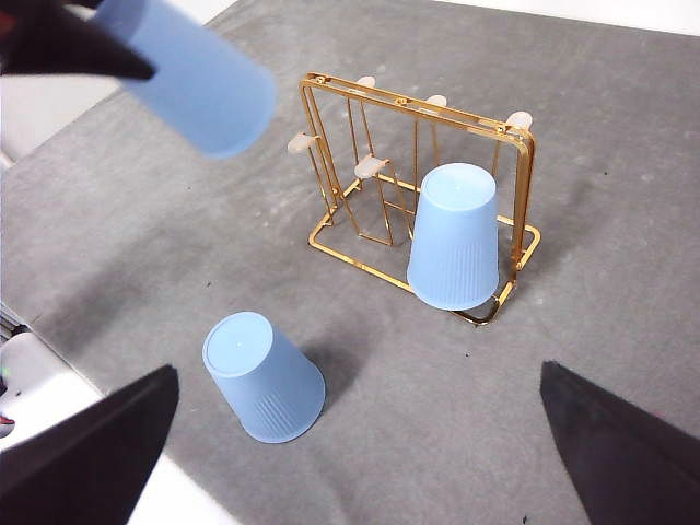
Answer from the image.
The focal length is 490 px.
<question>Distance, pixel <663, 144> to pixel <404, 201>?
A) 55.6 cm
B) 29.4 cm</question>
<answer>B</answer>
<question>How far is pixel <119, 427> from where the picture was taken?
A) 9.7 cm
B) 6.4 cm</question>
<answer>A</answer>
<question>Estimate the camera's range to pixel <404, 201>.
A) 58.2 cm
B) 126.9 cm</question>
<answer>A</answer>
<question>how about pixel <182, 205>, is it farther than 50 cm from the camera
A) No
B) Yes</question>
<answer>B</answer>
